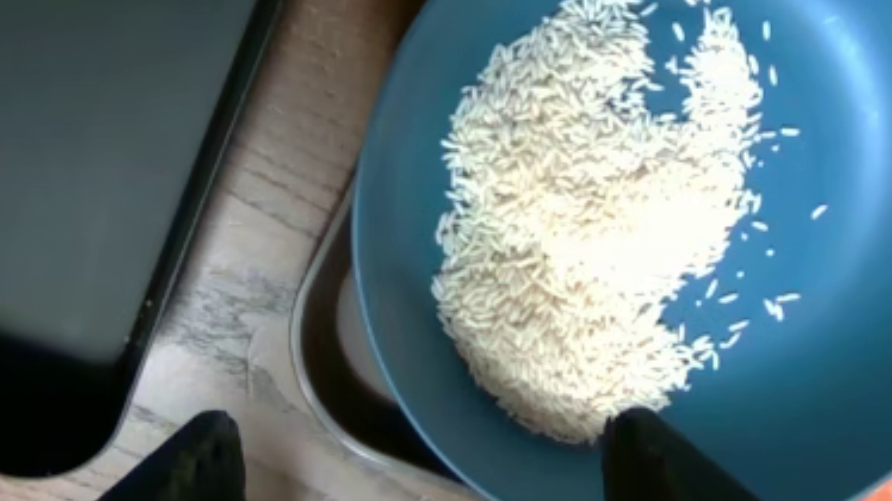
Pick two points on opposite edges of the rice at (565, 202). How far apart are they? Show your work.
Physical size ≈ 9.8 cm
Edges: (449, 193), (742, 216)
Size in pixels = sqrt((742 - 449)^2 + (216 - 193)^2) = 294 px
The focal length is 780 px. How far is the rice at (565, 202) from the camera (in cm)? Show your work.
Distance from the camera = focal length * physical size / size in pixels = 780 * 9.8 / 294 = 26.0 cm
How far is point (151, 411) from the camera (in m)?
0.25
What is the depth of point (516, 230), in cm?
24.5
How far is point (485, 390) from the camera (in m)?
0.25
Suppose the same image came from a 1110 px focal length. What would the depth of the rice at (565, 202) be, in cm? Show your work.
Distance from the camera = focal length * physical size / size in pixels = 1110 * 9.8 / 294 = 37.0 cm
